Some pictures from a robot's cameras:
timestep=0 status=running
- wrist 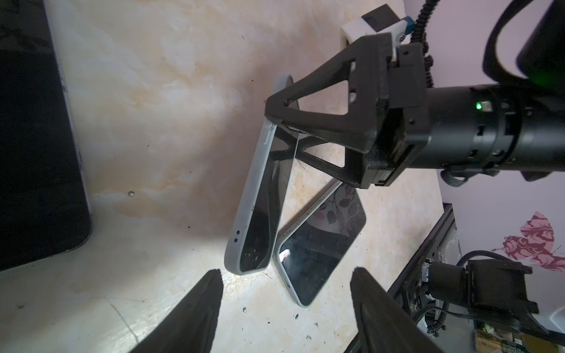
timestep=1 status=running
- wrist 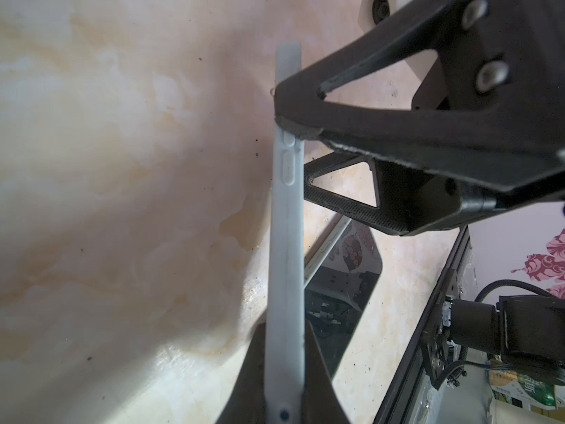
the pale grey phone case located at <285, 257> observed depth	7 centimeters
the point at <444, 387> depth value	37 centimeters
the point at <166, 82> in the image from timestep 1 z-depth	12 centimeters
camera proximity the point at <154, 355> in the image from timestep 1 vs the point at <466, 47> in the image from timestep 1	the point at <466, 47> in the image from timestep 1
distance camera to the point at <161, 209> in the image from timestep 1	11 centimeters
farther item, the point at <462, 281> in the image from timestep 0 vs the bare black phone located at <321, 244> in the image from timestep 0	the point at <462, 281> in the image from timestep 0
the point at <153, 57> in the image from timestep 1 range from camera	11 centimeters
